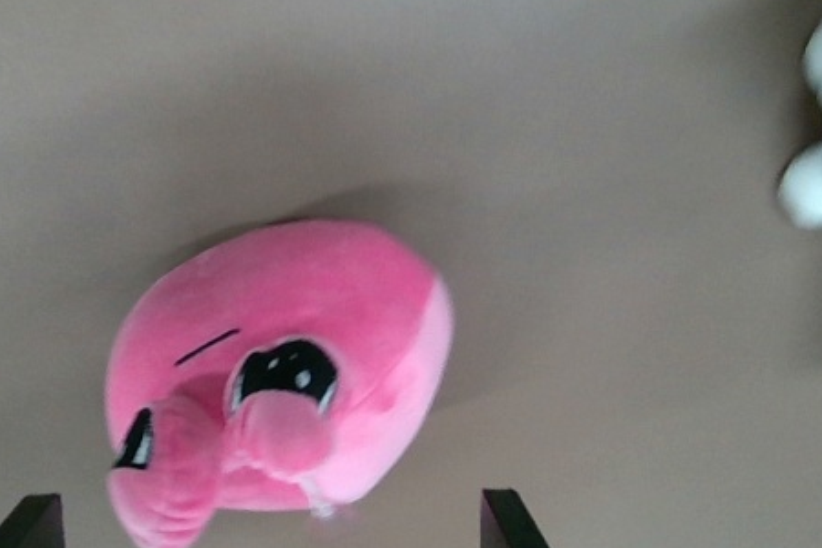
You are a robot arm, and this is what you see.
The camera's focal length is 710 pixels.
Quick one: the pink plush near (276,366) wider than 40 centimetres?
nope

Move the pink plush near (276,366), not the camera: which way, horizontally, gets it centred in the image?
right

